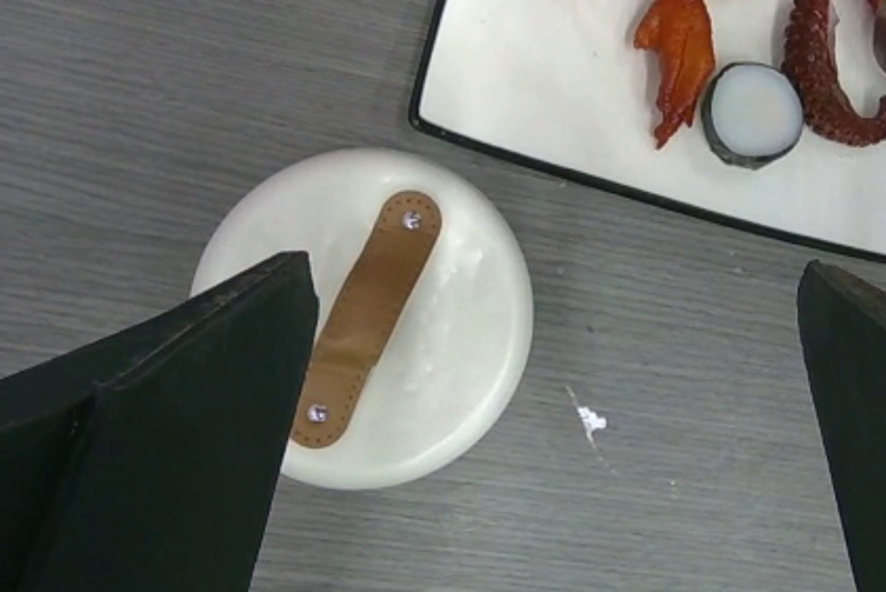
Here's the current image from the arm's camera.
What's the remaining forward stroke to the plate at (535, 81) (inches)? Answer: 4.8 in
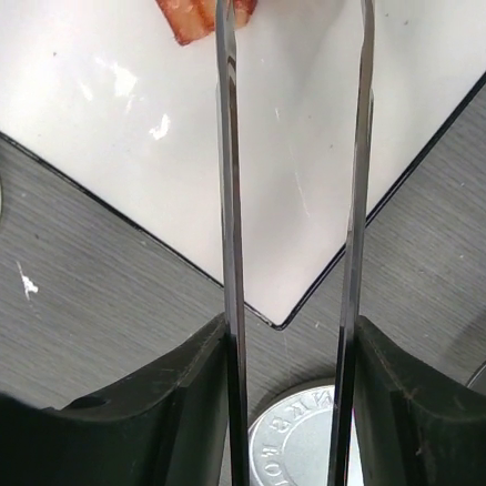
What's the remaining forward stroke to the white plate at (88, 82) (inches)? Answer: 4.2 in
